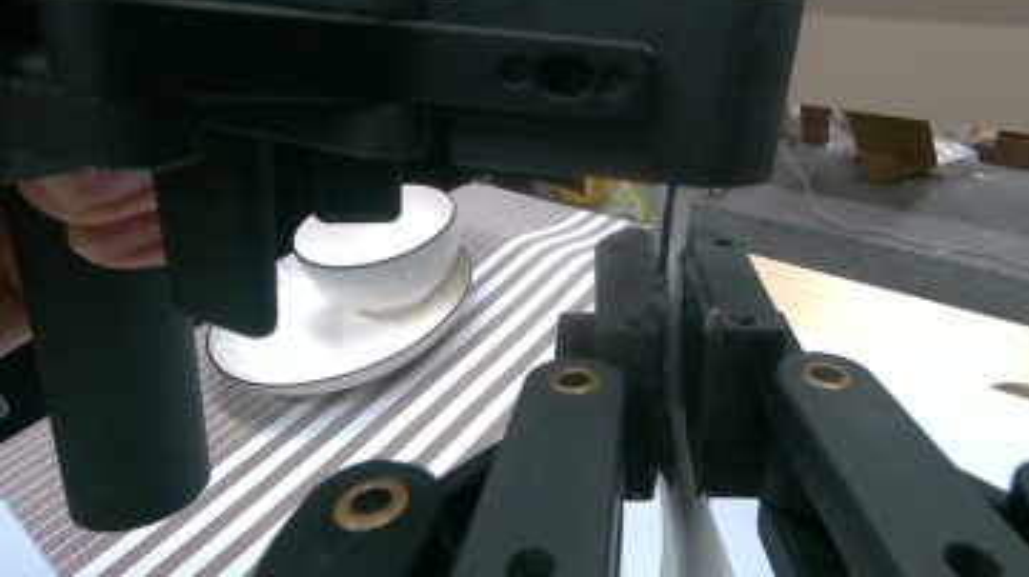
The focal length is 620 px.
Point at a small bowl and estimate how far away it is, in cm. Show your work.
Position in the image: (375, 267)
Opposite edges: (312, 279), (456, 231)
Size in the image = sqrt((456 - 312)**2 + (279 - 231)**2) = 152 px
Physical size ~ 9.9 cm
Distance = focal length * physical size / size in the image = 620 * 9.9 / 152 = 40.4 cm
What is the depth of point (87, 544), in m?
0.327
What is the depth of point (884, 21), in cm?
144.4
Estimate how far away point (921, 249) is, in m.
1.625
